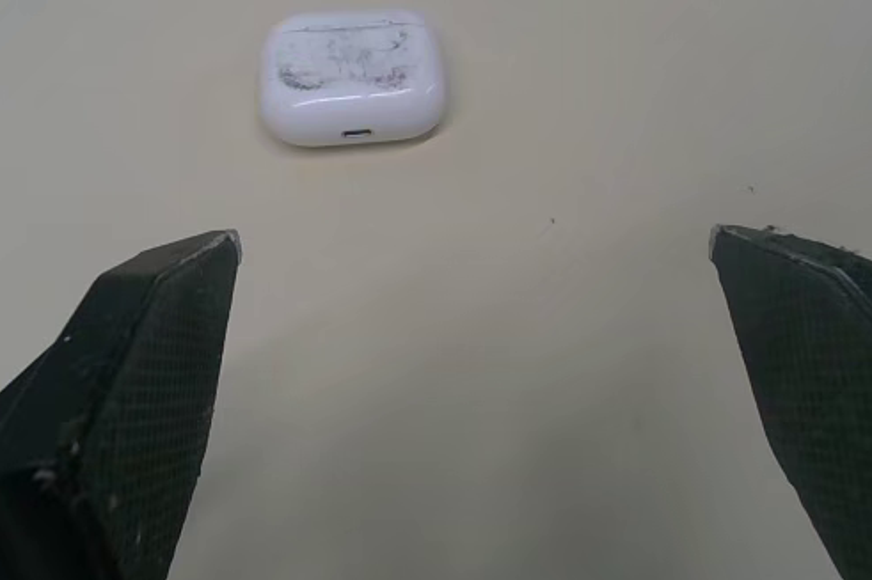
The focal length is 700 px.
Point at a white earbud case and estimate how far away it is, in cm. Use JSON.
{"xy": [356, 77], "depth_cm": 18.7}
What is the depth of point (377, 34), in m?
0.197
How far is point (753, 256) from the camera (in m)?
0.089
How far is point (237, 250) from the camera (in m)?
0.099
